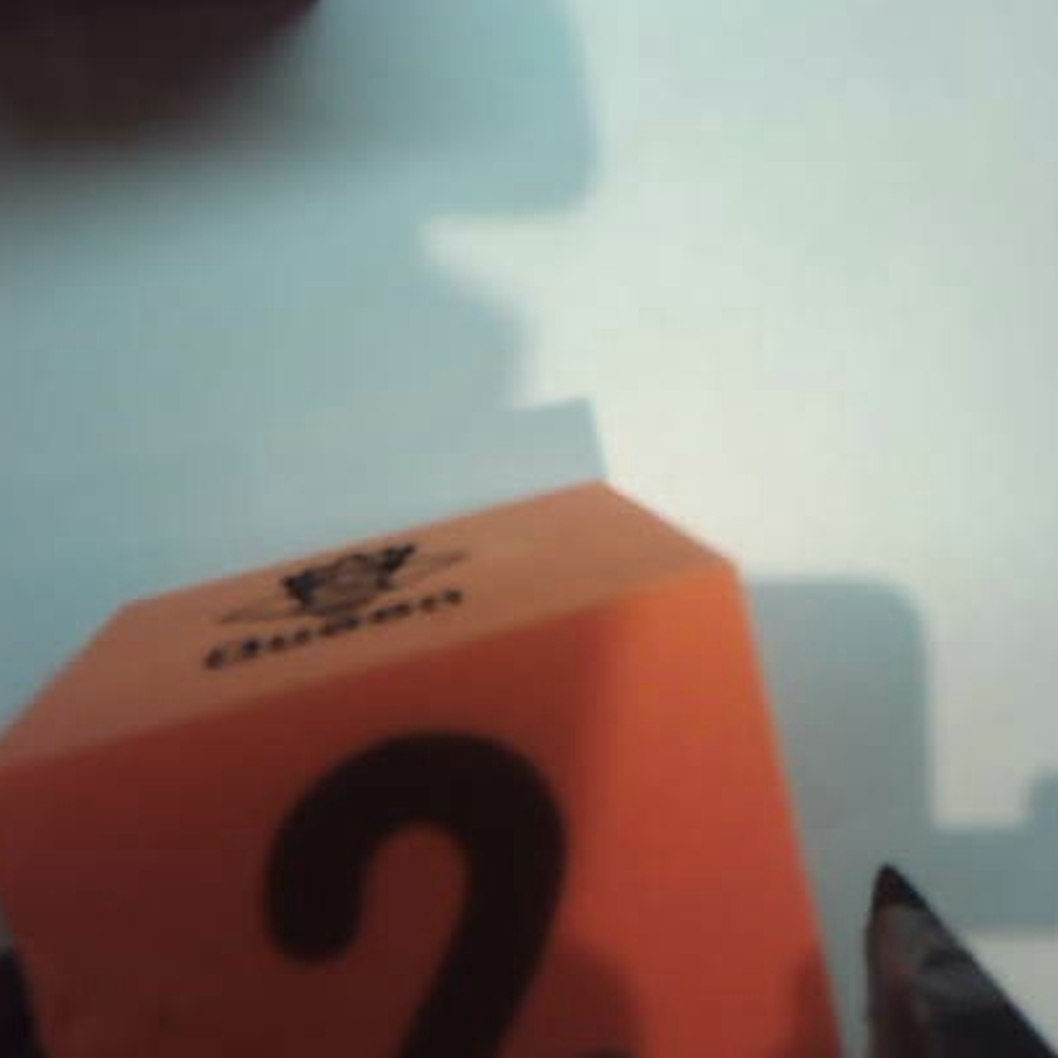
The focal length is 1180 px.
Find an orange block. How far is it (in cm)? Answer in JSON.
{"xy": [431, 790], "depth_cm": 7.2}
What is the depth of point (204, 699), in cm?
7.3
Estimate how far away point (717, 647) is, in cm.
7.3
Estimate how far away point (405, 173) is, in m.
0.13
